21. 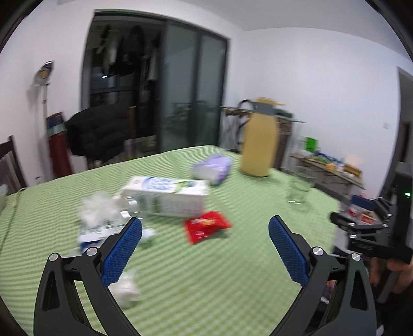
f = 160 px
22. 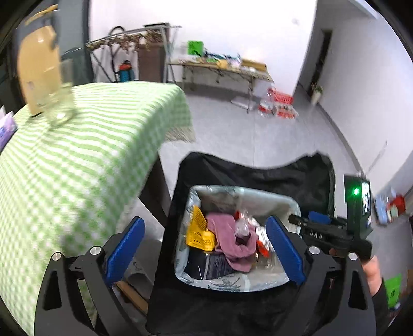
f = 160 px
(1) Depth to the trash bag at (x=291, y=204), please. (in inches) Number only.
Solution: 12.9
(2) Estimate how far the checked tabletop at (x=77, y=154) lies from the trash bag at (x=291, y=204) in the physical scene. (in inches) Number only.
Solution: 16.0
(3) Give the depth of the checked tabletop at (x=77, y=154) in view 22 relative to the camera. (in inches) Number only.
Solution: 5.4
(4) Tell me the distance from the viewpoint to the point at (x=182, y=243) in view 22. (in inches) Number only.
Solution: 10.8
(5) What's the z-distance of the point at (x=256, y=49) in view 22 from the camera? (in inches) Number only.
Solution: 56.9
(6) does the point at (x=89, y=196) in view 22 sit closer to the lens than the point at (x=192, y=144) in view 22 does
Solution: yes
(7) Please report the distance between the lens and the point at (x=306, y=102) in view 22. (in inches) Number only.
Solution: 94.0
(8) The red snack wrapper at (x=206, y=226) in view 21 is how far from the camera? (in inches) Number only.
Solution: 13.0
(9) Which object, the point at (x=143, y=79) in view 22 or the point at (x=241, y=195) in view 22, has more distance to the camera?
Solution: point at (x=143, y=79) in view 22
